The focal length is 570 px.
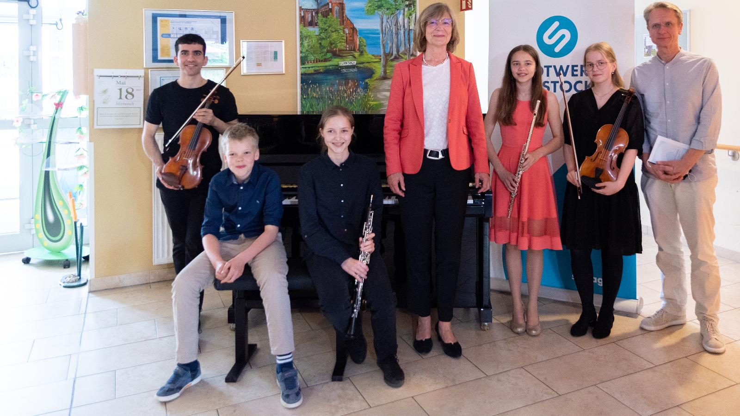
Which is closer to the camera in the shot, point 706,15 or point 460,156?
point 460,156

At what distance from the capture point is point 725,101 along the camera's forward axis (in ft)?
13.2

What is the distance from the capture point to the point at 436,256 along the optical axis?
101 inches

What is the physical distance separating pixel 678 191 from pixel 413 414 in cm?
163

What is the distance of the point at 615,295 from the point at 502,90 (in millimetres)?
1127

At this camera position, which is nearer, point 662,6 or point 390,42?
point 662,6

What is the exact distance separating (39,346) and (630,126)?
2943 millimetres

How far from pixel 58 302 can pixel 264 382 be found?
1.68 meters

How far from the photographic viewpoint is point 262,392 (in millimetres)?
2244

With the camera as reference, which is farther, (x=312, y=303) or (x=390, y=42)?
(x=390, y=42)

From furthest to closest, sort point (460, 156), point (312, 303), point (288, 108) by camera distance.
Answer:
point (288, 108)
point (312, 303)
point (460, 156)

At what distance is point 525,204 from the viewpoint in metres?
2.74

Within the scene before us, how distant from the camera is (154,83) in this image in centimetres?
338

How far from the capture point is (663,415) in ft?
6.71

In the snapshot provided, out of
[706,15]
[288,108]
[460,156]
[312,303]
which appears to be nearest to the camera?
[460,156]

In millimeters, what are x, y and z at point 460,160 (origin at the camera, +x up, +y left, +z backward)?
(207, -393, -2459)

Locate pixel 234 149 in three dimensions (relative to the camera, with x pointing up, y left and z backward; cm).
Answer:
(24, 56, -236)

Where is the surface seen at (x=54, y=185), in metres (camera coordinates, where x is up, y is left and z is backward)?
(0.16, 2.19, -3.95)

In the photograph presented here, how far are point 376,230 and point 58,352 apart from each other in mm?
1582

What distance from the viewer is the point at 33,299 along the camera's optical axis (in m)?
3.35

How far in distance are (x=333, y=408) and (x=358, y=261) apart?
22.3 inches

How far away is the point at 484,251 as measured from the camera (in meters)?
2.86

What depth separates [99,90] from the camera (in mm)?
3289
